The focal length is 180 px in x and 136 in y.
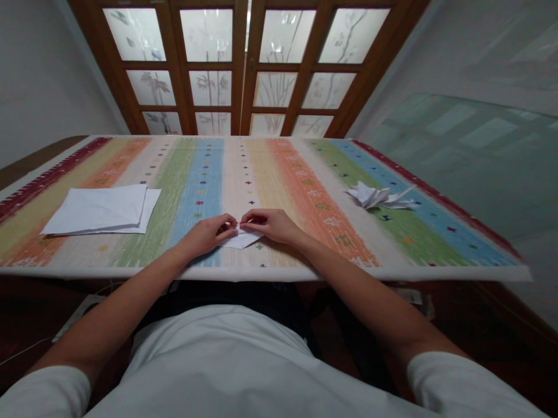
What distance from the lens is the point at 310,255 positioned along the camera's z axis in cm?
38.1

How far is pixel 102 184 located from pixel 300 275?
0.647 m

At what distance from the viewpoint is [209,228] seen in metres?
0.324

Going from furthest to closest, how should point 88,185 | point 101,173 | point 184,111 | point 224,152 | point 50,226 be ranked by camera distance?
1. point 184,111
2. point 224,152
3. point 101,173
4. point 88,185
5. point 50,226

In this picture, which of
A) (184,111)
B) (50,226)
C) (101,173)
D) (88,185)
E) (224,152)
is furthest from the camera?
(184,111)

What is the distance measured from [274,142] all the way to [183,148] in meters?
0.429

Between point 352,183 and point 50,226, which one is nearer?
point 50,226

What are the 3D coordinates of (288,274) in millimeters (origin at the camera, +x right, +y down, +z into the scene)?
(16, 173, 378)

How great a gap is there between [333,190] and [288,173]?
0.163m

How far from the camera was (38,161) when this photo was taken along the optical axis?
1.554 feet

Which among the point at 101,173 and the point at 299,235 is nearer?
the point at 299,235

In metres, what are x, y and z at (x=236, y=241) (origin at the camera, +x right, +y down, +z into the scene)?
(-0.093, 0.097, 0.395)

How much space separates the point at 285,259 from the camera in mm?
396

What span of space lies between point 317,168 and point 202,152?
0.464 m

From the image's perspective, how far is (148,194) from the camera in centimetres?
44.5

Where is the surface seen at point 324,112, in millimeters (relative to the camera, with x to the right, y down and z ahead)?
(462, -1400, 2213)

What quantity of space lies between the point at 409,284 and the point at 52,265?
1.323 meters

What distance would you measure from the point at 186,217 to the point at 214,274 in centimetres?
20.0

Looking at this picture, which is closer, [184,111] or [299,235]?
[299,235]

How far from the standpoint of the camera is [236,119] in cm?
207.3

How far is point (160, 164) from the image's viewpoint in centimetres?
57.7

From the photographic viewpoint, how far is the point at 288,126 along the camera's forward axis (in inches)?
88.54

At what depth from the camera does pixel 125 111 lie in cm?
161.0
